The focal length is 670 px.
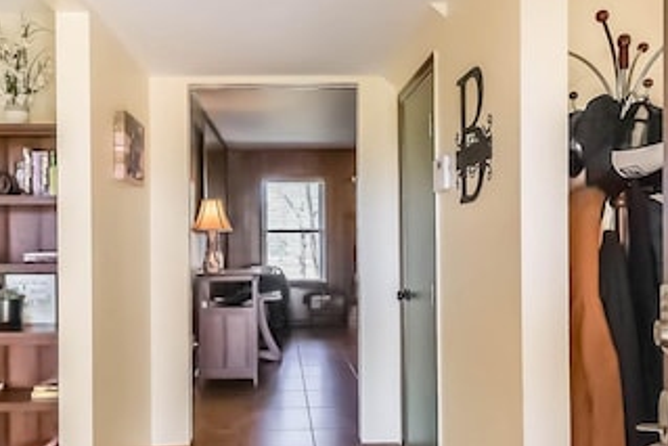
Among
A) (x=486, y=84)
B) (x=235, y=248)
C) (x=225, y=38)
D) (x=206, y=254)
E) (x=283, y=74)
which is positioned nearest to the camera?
(x=486, y=84)

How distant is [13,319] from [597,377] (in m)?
2.70

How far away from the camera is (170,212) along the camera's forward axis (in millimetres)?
3706

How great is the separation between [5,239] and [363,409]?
7.08ft

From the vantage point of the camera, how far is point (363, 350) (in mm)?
3820

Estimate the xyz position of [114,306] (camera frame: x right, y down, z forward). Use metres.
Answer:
(-0.96, 0.36, 2.84)

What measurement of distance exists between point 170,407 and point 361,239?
4.67 feet

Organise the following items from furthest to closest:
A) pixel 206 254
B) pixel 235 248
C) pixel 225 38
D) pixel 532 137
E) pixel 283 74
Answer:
pixel 235 248 > pixel 206 254 > pixel 283 74 > pixel 225 38 > pixel 532 137

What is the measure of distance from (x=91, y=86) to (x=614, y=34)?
1.86 meters

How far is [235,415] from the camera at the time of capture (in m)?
4.62

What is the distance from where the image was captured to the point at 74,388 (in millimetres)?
2455

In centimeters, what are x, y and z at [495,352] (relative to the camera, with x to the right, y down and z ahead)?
(49, 40, 209)

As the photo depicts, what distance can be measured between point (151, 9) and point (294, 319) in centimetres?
662

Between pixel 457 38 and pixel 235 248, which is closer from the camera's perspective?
pixel 457 38

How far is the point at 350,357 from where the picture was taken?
267 inches

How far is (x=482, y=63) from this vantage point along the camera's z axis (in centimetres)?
221

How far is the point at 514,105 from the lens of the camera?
1907mm

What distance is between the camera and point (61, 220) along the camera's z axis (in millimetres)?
2470

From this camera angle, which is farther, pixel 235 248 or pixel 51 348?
pixel 235 248

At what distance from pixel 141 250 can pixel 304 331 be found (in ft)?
17.2

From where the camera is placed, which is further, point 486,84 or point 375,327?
point 375,327

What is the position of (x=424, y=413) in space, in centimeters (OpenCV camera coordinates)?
(42, 90, 321)

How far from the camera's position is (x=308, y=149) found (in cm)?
907
